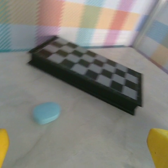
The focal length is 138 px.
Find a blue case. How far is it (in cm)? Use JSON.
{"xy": [46, 112], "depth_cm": 29.0}
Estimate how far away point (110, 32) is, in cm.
67.8
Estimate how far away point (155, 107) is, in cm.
43.8
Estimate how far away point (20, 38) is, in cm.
47.4
